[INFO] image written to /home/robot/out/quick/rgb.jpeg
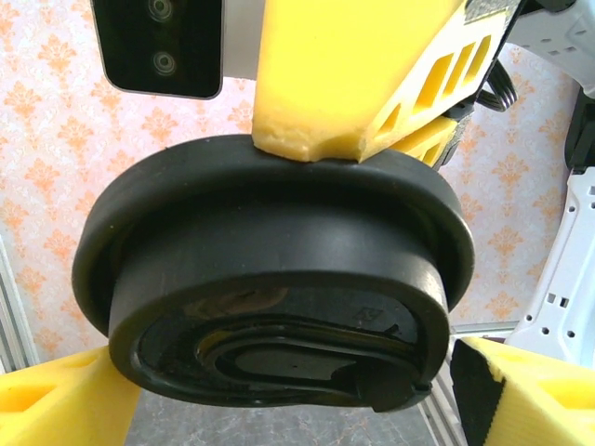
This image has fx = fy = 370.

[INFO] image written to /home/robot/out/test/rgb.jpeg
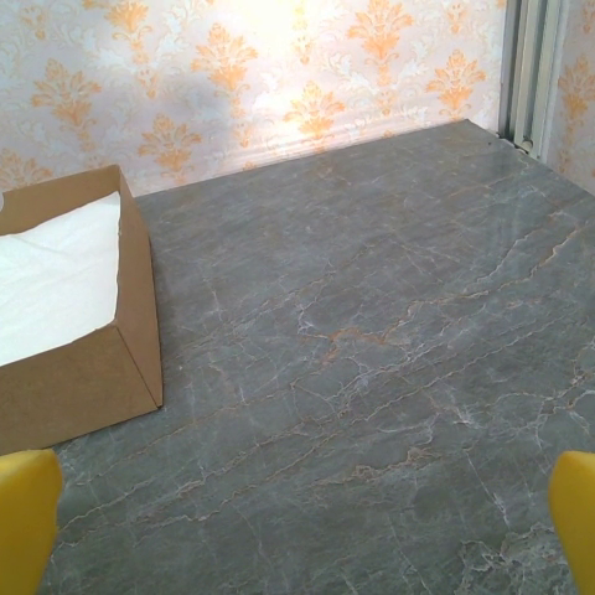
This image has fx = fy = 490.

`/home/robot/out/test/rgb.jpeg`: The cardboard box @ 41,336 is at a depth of 10.1 in.
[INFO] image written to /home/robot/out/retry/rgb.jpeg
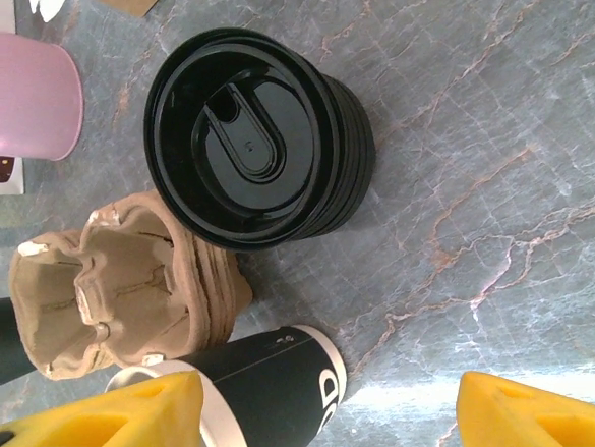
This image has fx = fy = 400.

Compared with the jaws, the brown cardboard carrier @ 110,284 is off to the left.
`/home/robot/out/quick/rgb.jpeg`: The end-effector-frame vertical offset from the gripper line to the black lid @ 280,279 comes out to 1.6 in up.
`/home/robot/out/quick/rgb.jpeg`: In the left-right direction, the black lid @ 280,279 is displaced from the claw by 0.1 in to the left.
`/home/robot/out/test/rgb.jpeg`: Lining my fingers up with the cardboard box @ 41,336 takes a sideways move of 5.6 in to the left.
